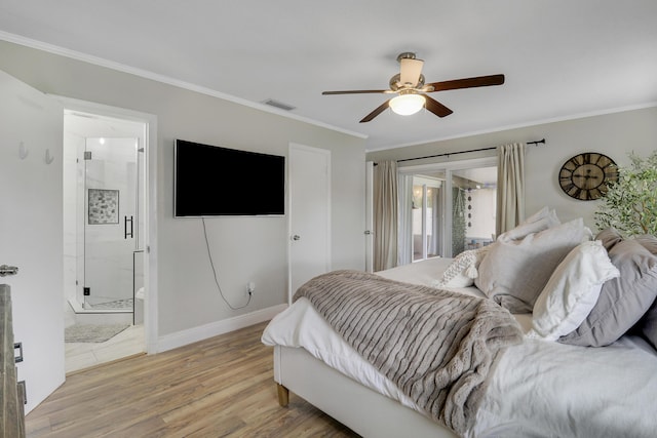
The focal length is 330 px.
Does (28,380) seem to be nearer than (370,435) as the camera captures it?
No

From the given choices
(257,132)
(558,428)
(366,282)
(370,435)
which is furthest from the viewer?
(257,132)

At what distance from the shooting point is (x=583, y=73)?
280 centimetres

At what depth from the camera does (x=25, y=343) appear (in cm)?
204

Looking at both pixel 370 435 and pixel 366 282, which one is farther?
pixel 366 282

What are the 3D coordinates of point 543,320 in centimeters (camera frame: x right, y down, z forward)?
(88, 42, 135)

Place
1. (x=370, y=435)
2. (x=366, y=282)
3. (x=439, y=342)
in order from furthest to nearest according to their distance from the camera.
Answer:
(x=366, y=282), (x=370, y=435), (x=439, y=342)

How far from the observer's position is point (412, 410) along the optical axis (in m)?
1.41

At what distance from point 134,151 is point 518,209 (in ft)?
16.7

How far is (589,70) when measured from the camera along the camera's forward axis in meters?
2.74

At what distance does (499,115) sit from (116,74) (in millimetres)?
3988

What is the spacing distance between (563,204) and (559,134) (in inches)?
33.8

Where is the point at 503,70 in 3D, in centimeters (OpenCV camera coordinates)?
(146, -124, 274)

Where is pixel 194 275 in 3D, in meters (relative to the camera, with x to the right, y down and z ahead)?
(-1.28, 0.54, 3.14)

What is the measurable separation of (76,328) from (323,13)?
3.91 m

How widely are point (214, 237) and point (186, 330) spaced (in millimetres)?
903

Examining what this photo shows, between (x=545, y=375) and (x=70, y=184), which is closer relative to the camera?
(x=545, y=375)

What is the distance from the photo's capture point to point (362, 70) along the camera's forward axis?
2.73 m

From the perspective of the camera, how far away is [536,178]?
4203mm

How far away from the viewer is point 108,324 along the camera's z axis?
3650 millimetres

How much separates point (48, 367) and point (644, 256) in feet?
11.0

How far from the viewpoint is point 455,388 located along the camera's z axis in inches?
46.6

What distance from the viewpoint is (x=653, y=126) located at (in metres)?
3.54
